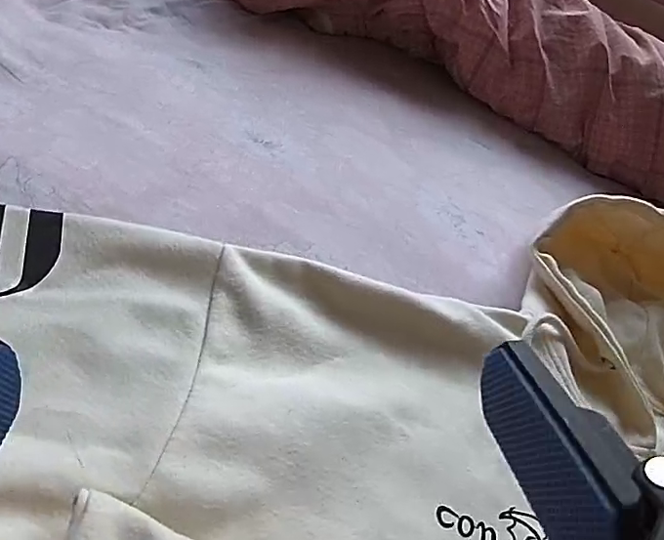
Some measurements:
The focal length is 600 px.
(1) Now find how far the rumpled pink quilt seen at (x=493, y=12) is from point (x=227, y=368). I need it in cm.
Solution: 60.6 centimetres
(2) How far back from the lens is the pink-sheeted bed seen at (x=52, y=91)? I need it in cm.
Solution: 36.7 centimetres
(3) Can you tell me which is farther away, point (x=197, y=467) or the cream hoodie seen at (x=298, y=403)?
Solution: the cream hoodie seen at (x=298, y=403)
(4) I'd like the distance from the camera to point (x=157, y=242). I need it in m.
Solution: 0.283 metres
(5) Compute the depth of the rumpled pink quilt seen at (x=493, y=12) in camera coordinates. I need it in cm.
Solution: 68.0 centimetres
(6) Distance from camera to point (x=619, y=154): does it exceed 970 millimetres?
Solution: no
